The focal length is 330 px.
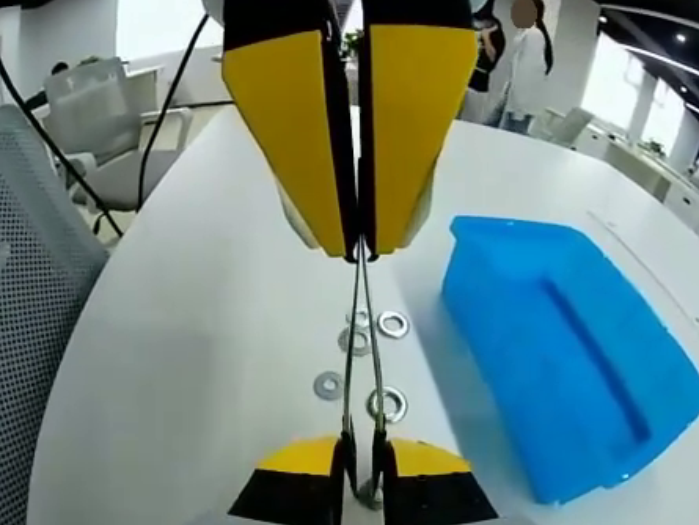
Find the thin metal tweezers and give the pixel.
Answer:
[376,359]

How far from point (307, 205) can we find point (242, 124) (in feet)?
1.768

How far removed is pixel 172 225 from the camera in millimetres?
253

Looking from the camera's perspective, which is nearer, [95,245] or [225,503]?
[225,503]

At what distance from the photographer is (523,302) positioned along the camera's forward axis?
0.702 ft

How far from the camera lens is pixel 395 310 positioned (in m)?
0.199

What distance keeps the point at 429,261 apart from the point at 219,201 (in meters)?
0.195

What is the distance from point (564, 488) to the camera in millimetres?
90

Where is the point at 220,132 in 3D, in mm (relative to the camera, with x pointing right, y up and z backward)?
(-206, 210, -476)

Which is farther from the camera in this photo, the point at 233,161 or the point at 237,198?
the point at 233,161

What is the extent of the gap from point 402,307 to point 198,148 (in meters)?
0.374

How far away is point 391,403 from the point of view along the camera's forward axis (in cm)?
14.7

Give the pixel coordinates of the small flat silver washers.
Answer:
(387, 404)

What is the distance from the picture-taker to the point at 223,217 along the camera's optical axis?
0.878ft

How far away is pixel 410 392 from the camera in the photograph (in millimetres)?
154

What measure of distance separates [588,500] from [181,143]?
1631mm

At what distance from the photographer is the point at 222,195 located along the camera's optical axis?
0.300m

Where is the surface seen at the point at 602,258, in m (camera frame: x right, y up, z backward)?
(0.179, 0.007, -0.187)

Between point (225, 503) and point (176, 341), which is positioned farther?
point (176, 341)
